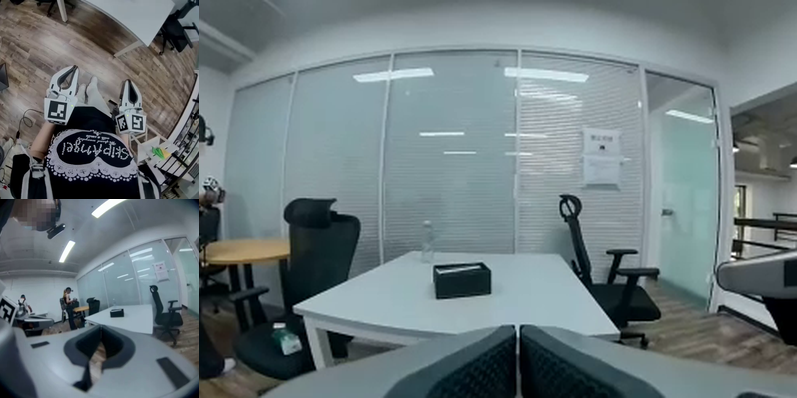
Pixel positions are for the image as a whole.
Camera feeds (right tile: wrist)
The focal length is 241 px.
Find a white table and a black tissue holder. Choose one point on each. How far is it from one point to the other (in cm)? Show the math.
White table: pixel (406, 299), depth ≈ 77.0 cm
Black tissue holder: pixel (464, 280), depth ≈ 82.7 cm
Offset in the image plane ≈ 20.5 cm
Depth offset = 82.7 - 77.0 = 5.7 cm
Straight-line distance = √(offset in the image plane² + depth offset²) = √(20.5² + 5.7²) = 21.3 cm
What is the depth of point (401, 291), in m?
0.84
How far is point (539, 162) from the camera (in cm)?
185.3
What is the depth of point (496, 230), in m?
1.85
